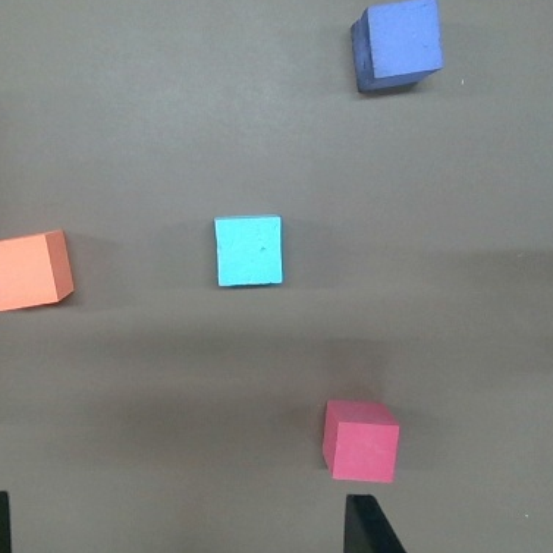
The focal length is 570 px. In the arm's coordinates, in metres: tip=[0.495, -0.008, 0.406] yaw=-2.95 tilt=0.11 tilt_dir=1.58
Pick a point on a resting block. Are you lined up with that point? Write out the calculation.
Resting block: at (395, 37)
Spot straight below the gripper: (213, 273)
Gap right in the image: about 0.159 m
Gap up in the image: about 0.205 m
Image right, in the arm's axes = (cos(yaw), sin(yaw)) = (cos(-2.95), sin(-2.95)) = (-0.982, -0.190)
Image up, in the arm's axes = (-sin(yaw), cos(yaw)) = (0.190, -0.982)
Move = gap right * image right + gap up * image up = 0.159 * (-0.982, -0.190) + 0.205 * (0.190, -0.982) = (-0.117, -0.232) m
Target = tip + move = (0.495, -0.008) + (-0.117, -0.232) = (0.378, -0.240) m
Distance to move = sqrt((-0.117)^2 + (-0.232)^2) = 0.260 m
Lined up (within 0.02 m)? 0.260 >= 0.02, so no
